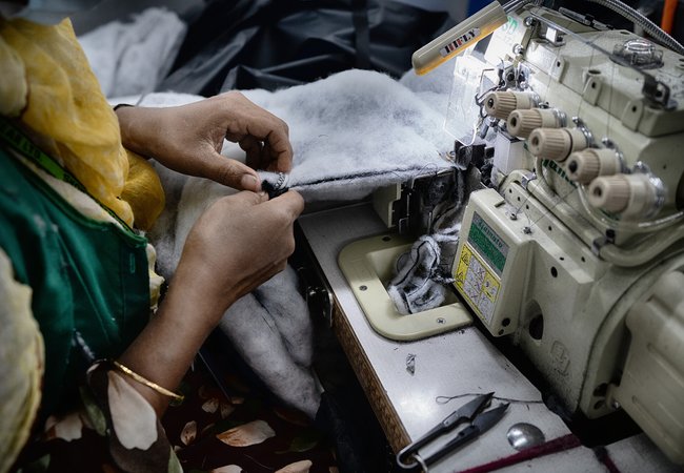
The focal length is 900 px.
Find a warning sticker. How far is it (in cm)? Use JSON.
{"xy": [477, 283], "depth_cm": 77.3}
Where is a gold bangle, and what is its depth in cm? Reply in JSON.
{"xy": [147, 383], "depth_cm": 66.2}
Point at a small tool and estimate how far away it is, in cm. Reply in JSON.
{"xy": [451, 424], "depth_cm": 69.8}
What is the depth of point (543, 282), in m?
0.72
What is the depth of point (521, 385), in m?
0.74
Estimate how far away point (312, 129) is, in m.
0.91
